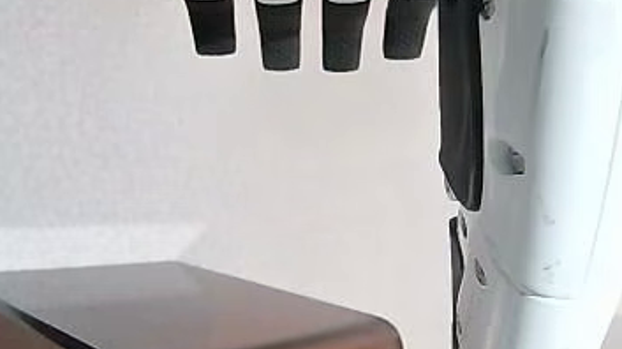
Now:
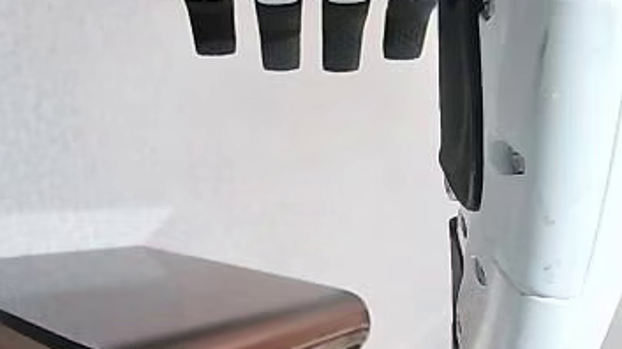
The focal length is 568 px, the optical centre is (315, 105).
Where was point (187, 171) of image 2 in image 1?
[221, 189]
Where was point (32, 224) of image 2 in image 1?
[72, 238]
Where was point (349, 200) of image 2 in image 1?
[379, 220]
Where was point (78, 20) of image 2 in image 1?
[121, 39]
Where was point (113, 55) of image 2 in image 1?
[154, 74]
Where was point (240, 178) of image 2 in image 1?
[272, 197]
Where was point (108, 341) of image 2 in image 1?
out of view
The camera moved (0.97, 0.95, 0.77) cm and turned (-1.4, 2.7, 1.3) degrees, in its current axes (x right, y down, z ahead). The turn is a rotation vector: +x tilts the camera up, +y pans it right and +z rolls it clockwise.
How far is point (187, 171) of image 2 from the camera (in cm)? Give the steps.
Match in image 1: (221, 189)
Lens distortion: small
Without the rotation = (221, 189) rotated by (1.4, -2.7, -1.3) degrees = (195, 178)
Shift in x = 195 - 187 = 8 px, too small to triangulate
Depth ≈ 78.2 cm
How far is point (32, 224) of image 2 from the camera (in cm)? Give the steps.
Match in image 1: (72, 238)
Lens distortion: small
Without the rotation = (72, 238) rotated by (1.4, -2.7, -1.3) degrees = (44, 232)
Shift in x = 44 - 32 = 12 px
Pixels from centre = 44 - 315 = -271 px
Depth = (focal length · move right - pixels from centre · move ahead) / shift = (568 · 0.97 - (-271) · 0.77) / 12 = (550.96 - (-208.67)) / 12 = 759.63 / 12 = 63.3 cm
